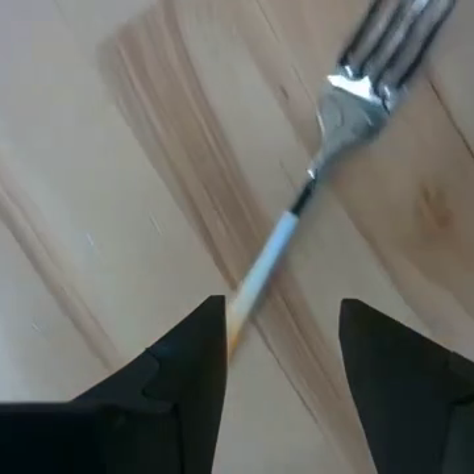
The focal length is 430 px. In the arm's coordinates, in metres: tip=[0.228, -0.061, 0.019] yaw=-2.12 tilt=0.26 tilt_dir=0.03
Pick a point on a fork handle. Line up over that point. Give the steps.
Fork handle: at (269, 257)
Where the gripper would land: (290, 288)
Offset right in the picture ≈ -0.007 m
Offset up in the picture ≈ 0.010 m
Picture right, in the arm's axes = (cos(yaw), sin(yaw)) = (cos(-2.12), sin(-2.12)) = (-0.522, -0.853)
Picture up, in the arm's axes = (-sin(yaw), cos(yaw)) = (0.853, -0.522)
Move = offset right × picture right + offset up × picture up = -0.007 × (-0.522, -0.853) + 0.010 × (0.853, -0.522) = (0.012, 0.001) m
New position = tip + move = (0.228, -0.061) + (0.012, 0.001) = (0.240, -0.060) m
Distance to move = √(0.012² + 0.001²) = 0.012 m
Already lined up (within 0.02 m)? 0.012 < 0.02, so yes
